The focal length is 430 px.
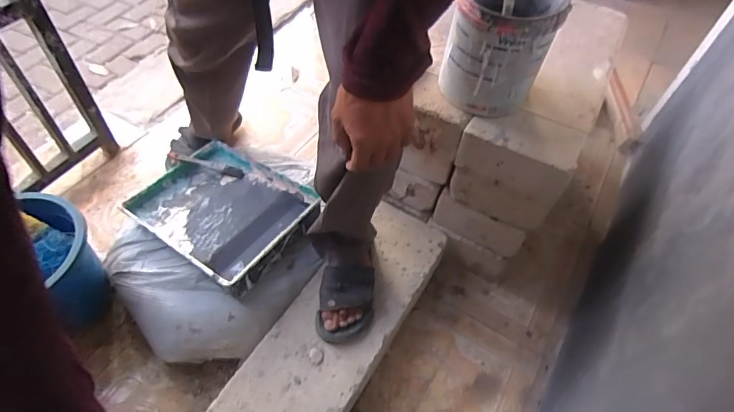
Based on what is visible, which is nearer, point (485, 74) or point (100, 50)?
point (485, 74)

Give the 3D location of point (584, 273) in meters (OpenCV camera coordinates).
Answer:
(0.541, 0.167, 1.072)

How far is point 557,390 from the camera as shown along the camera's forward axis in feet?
2.688

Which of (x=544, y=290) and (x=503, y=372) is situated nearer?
(x=503, y=372)

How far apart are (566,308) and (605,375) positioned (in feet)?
1.291

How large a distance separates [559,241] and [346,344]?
0.667m

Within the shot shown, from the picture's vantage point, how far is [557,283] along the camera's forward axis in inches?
41.91

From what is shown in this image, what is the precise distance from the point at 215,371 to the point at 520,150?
731mm

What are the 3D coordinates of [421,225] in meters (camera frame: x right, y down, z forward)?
(0.127, 0.046, 1.010)

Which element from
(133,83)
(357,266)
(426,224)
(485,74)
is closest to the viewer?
(485,74)

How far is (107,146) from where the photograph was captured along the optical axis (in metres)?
1.193

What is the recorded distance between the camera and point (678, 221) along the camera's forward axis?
66.4 cm

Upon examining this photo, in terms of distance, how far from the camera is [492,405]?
0.879 m

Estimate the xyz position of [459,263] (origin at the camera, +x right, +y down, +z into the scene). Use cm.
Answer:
(22.5, 14.2, 105.7)

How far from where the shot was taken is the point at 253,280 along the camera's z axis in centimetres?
85.3

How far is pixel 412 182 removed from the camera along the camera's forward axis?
3.161 feet

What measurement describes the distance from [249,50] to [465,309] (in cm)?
72.2

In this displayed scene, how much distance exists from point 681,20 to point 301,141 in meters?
1.662

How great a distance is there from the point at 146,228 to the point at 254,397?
429mm

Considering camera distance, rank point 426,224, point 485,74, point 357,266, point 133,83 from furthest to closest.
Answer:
point 133,83
point 426,224
point 357,266
point 485,74

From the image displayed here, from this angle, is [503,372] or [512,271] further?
[512,271]

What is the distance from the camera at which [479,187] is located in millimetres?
863

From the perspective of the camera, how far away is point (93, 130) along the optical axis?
44.72 inches
